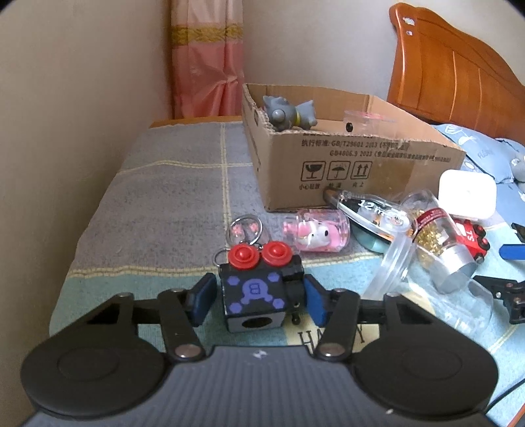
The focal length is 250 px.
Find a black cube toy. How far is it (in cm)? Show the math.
Position in the image: (261, 283)
Endpoints: (221, 289), (301, 281)
Size in pixels = sqrt((301 - 221)**2 + (289 - 281)**2) = 80 px
Real size ~ 4.4 cm
Depth = focal length * real size / size in pixels = 250 * 4.4 / 80 = 13.8 cm
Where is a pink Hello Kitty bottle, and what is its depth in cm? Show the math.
Position in the image: (312, 230)
Endpoints: (316, 209), (316, 251)
Size in pixels = 251 - 209 = 42 px
Real size ~ 3.2 cm
Depth = focal length * real size / size in pixels = 250 * 3.2 / 42 = 19.0 cm
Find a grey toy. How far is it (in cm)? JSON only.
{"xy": [285, 116], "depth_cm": 29.2}
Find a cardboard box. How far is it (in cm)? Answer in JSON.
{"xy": [396, 162], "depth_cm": 20.3}
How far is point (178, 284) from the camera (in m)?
0.159
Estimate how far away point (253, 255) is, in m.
0.140
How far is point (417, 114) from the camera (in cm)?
86.1
